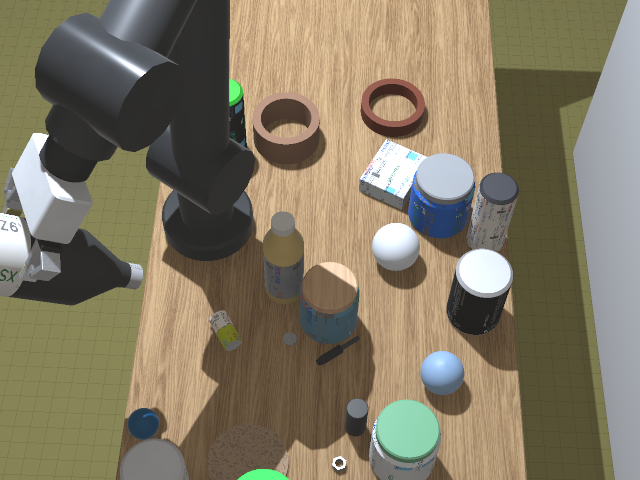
The real-world distance between the box at (391, 174) and the can at (492, 212) is approximately 19 centimetres.
From the bottle at (283, 259) to the surface at (383, 92) it is 42 centimetres.
Of the two, the surface at (82, 280) and the bottle at (283, 259), the farther is the bottle at (283, 259).
The box at (391, 174) has a depth from the camera of 150 centimetres.
The depth of the can at (492, 212) is 136 centimetres.
Checking the surface at (187, 201) against the surface at (192, 33), the farther from the camera turns out to be the surface at (187, 201).
